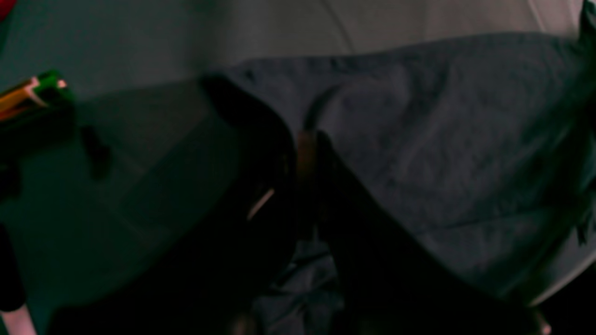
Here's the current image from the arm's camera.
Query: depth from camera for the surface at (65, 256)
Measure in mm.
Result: ~126 millimeters
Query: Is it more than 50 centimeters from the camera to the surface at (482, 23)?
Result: no
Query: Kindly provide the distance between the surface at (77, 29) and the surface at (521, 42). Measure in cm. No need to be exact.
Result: ~31 centimeters
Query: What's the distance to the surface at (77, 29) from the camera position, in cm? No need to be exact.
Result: ~11 centimeters
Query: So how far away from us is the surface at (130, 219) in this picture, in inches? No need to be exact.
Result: ~5 inches
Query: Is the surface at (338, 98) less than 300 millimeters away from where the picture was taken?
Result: yes
